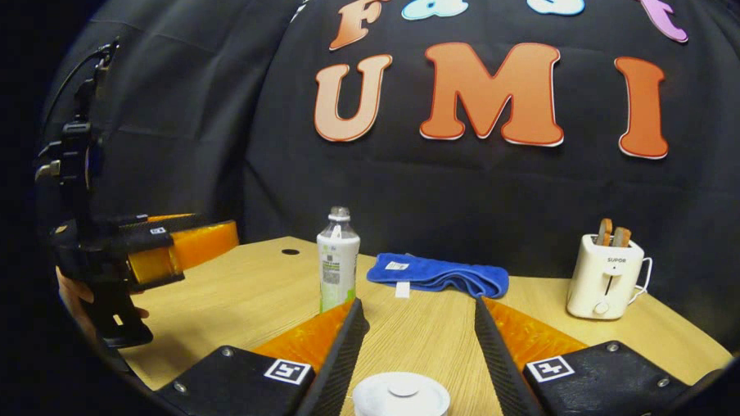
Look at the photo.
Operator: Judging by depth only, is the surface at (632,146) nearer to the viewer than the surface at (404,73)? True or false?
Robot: True.
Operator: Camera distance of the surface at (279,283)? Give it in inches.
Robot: 20.9 inches.
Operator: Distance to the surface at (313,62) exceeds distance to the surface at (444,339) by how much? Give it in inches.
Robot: 21.4 inches.
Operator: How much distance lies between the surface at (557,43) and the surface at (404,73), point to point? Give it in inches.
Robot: 17.9 inches.
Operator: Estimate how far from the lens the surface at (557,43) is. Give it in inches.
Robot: 16.3 inches.
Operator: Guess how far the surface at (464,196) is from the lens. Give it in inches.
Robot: 24.1 inches.
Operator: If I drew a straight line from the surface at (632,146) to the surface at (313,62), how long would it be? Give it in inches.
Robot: 43.7 inches.
